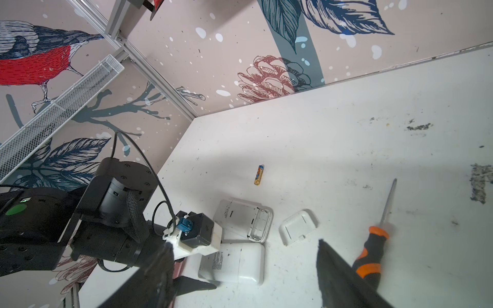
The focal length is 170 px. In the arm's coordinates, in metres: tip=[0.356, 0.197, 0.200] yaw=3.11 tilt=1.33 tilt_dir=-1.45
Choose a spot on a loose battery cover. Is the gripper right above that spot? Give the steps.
Loose battery cover: at (298, 226)
Where the gripper would land: (327, 302)
Error right in the image ≈ -0.014 m
Error up in the image ≈ 0.089 m
Image right, in the arm's axes = (cos(yaw), sin(yaw)) = (cos(3.11), sin(3.11)) = (-1.000, 0.032)
Image up, in the arm's axes = (-sin(yaw), cos(yaw)) = (-0.032, -1.000)
Move = error right * image right + error up * image up = -0.014 * (-1.000, 0.032) + 0.089 * (-0.032, -1.000) = (0.011, -0.089) m
New position = tip + move = (0.356, 0.197) + (0.011, -0.089) = (0.367, 0.108) m
Distance to move = sqrt(0.011^2 + (-0.089)^2) = 0.090 m
Lined up (within 0.02 m)? 0.090 >= 0.02, so no
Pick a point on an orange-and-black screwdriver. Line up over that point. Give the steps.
Orange-and-black screwdriver: at (372, 253)
Where the gripper would land: (327, 302)
Error right in the image ≈ 0.065 m
Error up in the image ≈ 0.033 m
Image right, in the arm's axes = (cos(yaw), sin(yaw)) = (cos(3.11), sin(3.11)) = (-1.000, 0.032)
Image up, in the arm's axes = (-sin(yaw), cos(yaw)) = (-0.032, -1.000)
Move = error right * image right + error up * image up = 0.065 * (-1.000, 0.032) + 0.033 * (-0.032, -1.000) = (-0.066, -0.031) m
New position = tip + move = (0.356, 0.197) + (-0.066, -0.031) = (0.290, 0.166) m
Distance to move = sqrt((-0.066)^2 + (-0.031)^2) = 0.073 m
Lined up before the move (within 0.02 m)? 0.073 >= 0.02, so no
